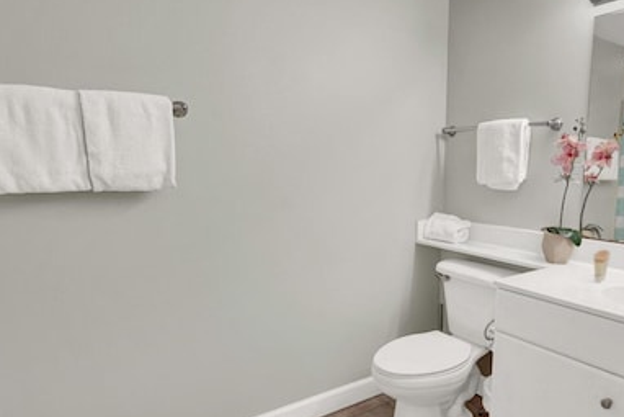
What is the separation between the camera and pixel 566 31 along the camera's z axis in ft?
5.65

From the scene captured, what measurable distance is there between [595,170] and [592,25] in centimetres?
61

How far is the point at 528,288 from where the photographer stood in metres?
1.32

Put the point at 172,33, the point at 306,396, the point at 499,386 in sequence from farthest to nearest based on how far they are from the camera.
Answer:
the point at 306,396, the point at 172,33, the point at 499,386

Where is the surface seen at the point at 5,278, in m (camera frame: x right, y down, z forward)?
(-0.96, 0.23, 1.54)

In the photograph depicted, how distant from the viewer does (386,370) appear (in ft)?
5.53

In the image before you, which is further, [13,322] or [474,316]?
[474,316]

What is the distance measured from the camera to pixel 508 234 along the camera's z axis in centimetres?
199

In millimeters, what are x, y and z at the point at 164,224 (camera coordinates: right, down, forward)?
(-542, 66, 1726)

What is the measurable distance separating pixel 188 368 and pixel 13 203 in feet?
2.79

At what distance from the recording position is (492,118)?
6.77 feet

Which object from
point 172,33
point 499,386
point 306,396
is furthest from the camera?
point 306,396

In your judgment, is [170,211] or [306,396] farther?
[306,396]

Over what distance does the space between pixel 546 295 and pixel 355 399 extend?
129cm

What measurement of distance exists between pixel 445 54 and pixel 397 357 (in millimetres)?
1642

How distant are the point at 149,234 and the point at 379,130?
3.78 feet

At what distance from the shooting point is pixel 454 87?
2283mm

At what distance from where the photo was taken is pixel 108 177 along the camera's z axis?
157cm

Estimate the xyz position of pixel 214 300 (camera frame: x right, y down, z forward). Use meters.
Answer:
(-0.38, 0.38, 1.84)

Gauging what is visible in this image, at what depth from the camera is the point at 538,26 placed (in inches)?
72.3

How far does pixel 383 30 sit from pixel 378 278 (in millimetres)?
1264

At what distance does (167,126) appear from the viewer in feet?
5.35
